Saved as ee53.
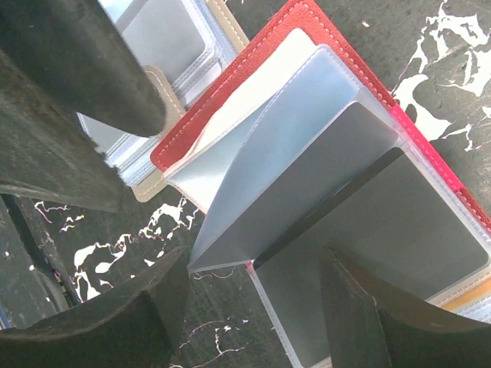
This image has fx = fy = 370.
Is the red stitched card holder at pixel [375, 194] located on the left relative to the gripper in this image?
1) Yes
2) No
2)
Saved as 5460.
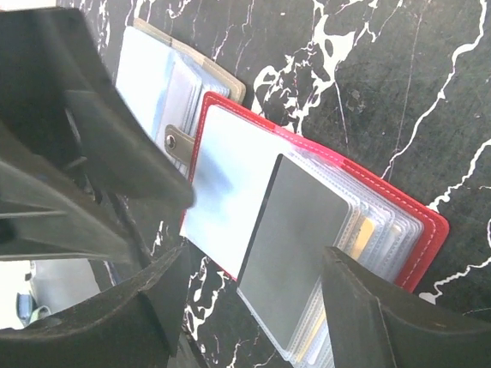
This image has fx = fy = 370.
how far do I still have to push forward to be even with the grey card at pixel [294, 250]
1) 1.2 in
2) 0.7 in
2)
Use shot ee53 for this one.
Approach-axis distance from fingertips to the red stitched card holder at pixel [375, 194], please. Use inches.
0.4 in
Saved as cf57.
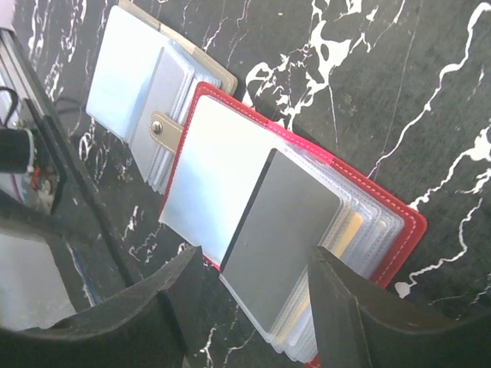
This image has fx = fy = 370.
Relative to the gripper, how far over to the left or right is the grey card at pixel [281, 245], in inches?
right: 0.5 in
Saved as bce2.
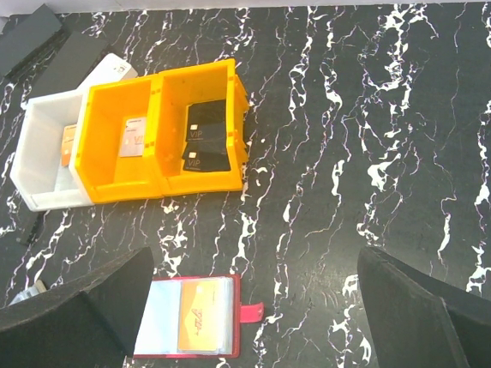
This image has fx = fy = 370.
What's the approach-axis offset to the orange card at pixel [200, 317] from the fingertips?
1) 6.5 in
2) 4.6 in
2)
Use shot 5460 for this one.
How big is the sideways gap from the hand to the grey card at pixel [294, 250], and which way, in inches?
right: 0.7 in
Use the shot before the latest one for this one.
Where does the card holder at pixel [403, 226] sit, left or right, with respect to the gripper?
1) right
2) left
1)
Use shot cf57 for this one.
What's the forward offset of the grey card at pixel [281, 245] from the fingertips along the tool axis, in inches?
1.0 in
